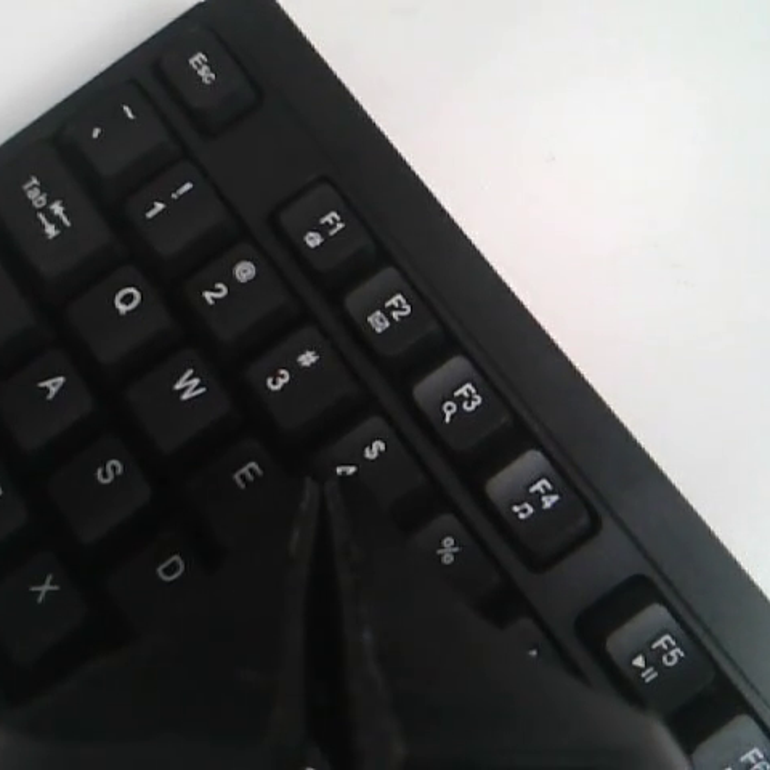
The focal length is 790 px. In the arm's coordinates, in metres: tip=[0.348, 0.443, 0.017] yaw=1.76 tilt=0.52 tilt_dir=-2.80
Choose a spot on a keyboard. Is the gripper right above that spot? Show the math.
Keyboard: at (194, 295)
Spot straight below the gripper: (323, 568)
Offset right in the image ≈ -0.023 m
Offset up in the image ≈ 0.045 m
Image right, in the arm's axes = (cos(yaw), sin(yaw)) = (cos(1.76), sin(1.76)) = (-0.188, 0.982)
Image up, in the arm's axes = (-sin(yaw), cos(yaw)) = (-0.982, -0.188)
Move = offset right × image right + offset up × image up = -0.023 × (-0.188, 0.982) + 0.045 × (-0.982, -0.188) = (-0.040, -0.031) m
Goal = tip + move = (0.348, 0.443) + (-0.040, -0.031) = (0.308, 0.412) m
Distance to move = √((-0.040)² + (-0.031)²) = 0.051 m
Lined up (within 0.02 m)? 0.051 ≥ 0.02, so no
